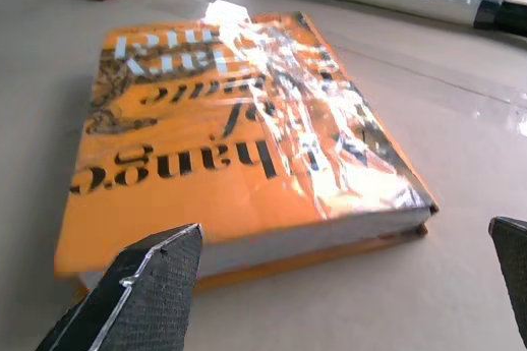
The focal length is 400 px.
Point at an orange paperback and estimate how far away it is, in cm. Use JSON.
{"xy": [234, 128], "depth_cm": 17.7}
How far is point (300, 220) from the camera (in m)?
0.144
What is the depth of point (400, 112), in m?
0.245
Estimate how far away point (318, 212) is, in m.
0.147
